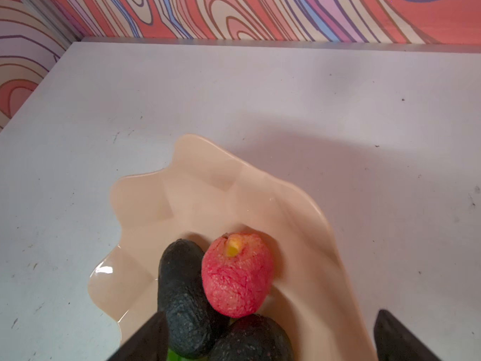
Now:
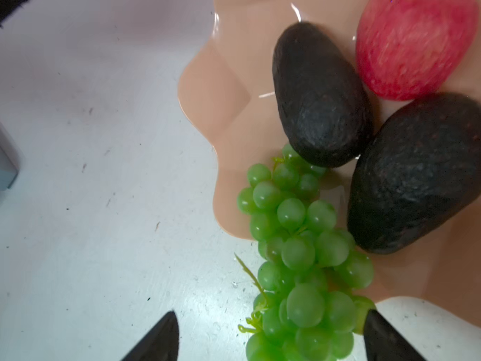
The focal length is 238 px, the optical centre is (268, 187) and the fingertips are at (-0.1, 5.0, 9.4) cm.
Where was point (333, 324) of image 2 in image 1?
out of view
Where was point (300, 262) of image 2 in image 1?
out of view
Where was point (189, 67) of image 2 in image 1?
[99, 268]
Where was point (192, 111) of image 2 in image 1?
[99, 300]
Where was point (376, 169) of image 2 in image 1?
out of view
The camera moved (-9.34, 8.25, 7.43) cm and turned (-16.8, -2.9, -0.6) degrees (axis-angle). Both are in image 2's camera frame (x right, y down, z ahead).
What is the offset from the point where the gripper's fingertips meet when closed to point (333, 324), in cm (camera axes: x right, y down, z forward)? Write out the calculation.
Match in image 1: out of view, so can't triangulate
Estimated depth: about 12.0 cm
Right of the camera: about 3.3 cm
Down from the camera: about 6.5 cm
From the fingertips = (right, down, depth) - fingertips = (3.3, 6.5, 12.0) - (-0.1, 5.0, 9.4) = (3.4, 1.5, 2.6) cm
Between the fingers? no
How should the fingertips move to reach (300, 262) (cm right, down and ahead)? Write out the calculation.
Match in image 1: out of view, so can't triangulate
Estimated depth: about 12.7 cm
Right of the camera: about 1.7 cm
Down from the camera: about 3.8 cm
From the fingertips = (right, down, depth) - fingertips = (1.7, 3.8, 12.7) - (-0.1, 5.0, 9.4) = (1.8, -1.2, 3.3) cm
Between the fingers? no
